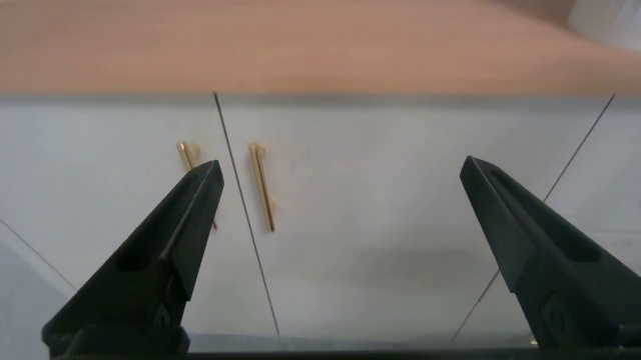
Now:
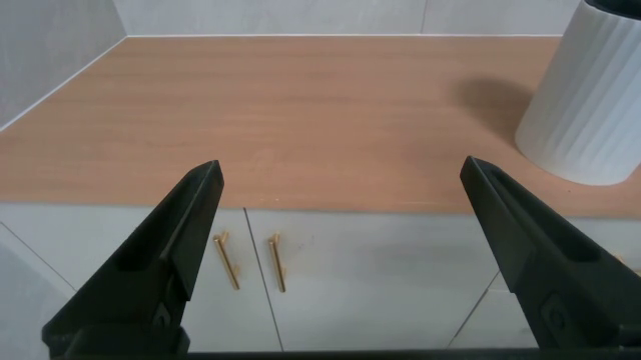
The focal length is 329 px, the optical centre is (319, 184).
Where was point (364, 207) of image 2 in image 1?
[377, 79]
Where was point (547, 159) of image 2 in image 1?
[622, 30]
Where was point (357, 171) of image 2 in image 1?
[366, 49]
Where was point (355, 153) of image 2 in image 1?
[363, 36]
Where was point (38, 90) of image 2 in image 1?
out of view
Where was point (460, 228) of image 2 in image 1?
[504, 123]
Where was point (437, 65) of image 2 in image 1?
out of view
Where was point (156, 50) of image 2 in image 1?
out of view
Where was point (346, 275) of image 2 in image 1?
[351, 210]
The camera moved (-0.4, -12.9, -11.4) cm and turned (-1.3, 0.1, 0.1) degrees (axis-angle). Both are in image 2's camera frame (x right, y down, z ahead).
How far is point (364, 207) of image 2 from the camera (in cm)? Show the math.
In image 1: (377, 79)
Lens distortion: small
Corrected for the turn = (377, 79) rotated by (1.3, -0.1, -0.1) degrees = (377, 71)
Disparity in y = 71 − 207 = -136 px
Pixels from centre = 71 − 184 = -113 px
Depth = (focal length × move down − pixels from centre × move ahead) / disparity = (329 × (-12.9) − (-113) × (-11.4)) / (-136) = (-4244.1 − 1288.2) / (-136) = -5532.3 / (-136) = 40.7 cm
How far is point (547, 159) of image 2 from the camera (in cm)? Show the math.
In image 1: (622, 30)
Lens distortion: small
Corrected for the turn = (622, 30) rotated by (1.3, -0.1, -0.1) degrees = (624, 21)
Disparity in y = 21 − 159 = -138 px
Pixels from centre = 21 − 184 = -163 px
Depth = (focal length × move down − pixels from centre × move ahead) / disparity = (329 × (-12.9) − (-163) × (-11.4)) / (-138) = (-4244.1 − 1858.2) / (-138) = -6102.3 / (-138) = 44.2 cm
